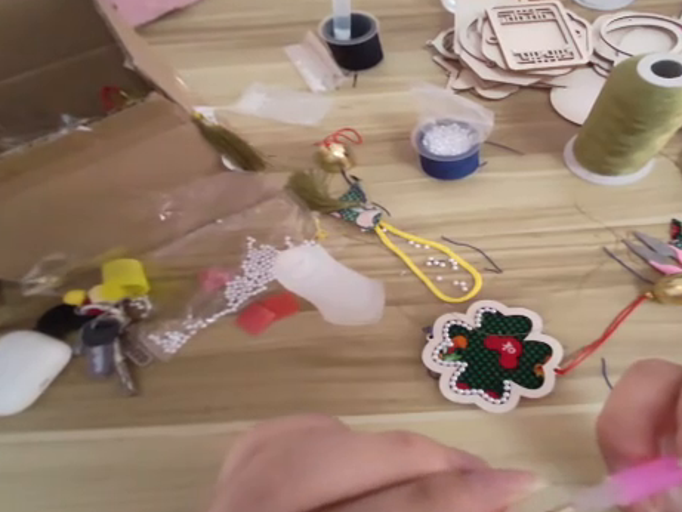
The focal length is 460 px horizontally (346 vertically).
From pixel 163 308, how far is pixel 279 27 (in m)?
0.332

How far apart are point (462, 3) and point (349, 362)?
0.363 meters

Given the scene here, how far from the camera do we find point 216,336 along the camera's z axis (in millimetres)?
332

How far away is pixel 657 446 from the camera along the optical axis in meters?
0.107

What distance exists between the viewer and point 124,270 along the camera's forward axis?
350mm

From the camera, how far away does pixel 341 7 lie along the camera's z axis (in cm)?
33.7

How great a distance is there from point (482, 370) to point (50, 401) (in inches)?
10.59

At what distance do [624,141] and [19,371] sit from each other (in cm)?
41.8

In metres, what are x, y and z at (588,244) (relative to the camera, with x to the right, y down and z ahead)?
(0.165, -0.009, 0.282)

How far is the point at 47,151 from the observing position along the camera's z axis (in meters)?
0.217

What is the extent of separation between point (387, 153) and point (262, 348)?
201 mm

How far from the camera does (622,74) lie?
20.9cm

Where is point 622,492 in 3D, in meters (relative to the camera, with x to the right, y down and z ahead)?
(0.066, 0.072, 0.105)

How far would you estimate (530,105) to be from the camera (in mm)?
323

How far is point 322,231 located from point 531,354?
6.88 inches

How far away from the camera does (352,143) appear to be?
1.161 feet

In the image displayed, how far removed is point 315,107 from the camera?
0.375 metres

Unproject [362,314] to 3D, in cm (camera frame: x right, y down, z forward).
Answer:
(1.5, 4.3, 27.4)
